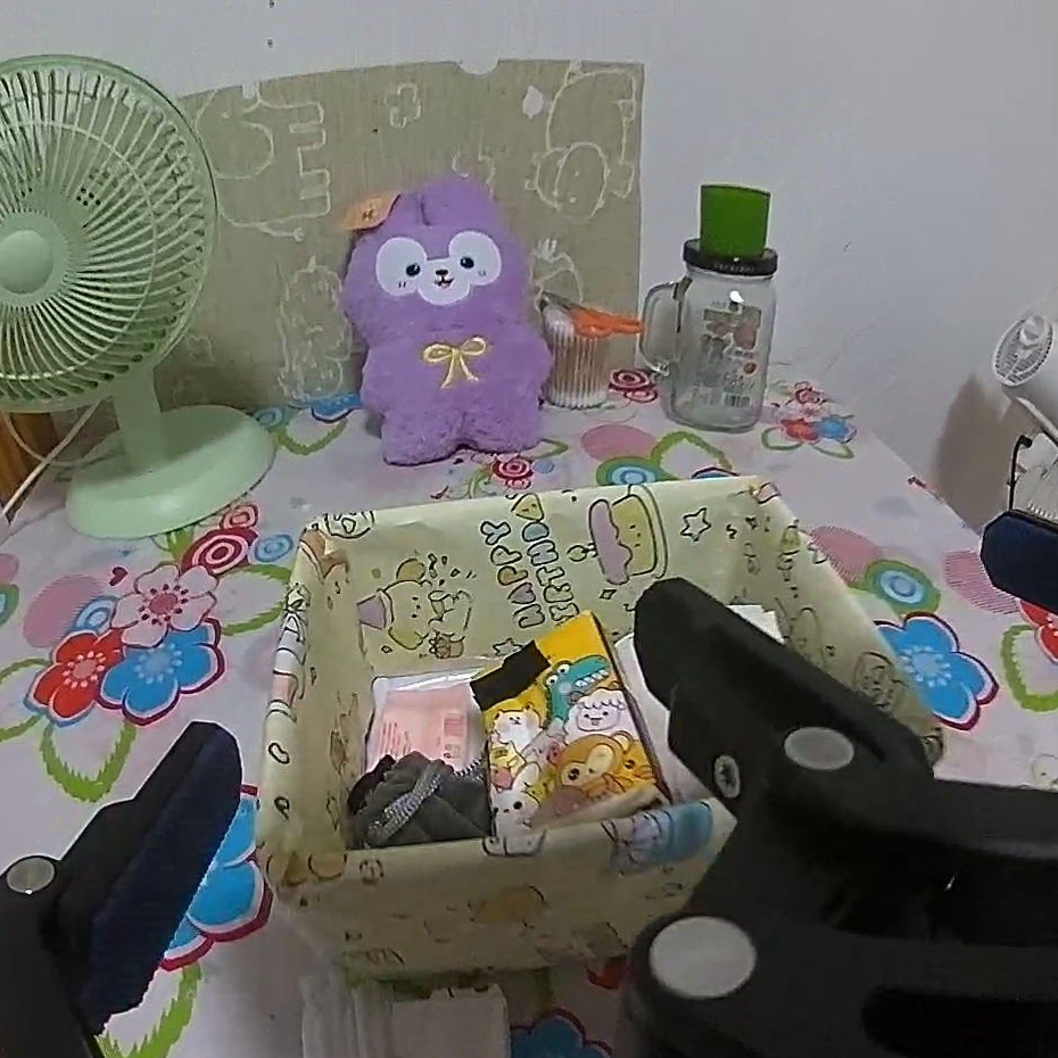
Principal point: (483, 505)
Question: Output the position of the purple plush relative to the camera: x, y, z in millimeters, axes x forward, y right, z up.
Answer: (469, -31, 140)

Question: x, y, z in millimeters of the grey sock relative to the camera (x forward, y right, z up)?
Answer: (219, -26, -85)

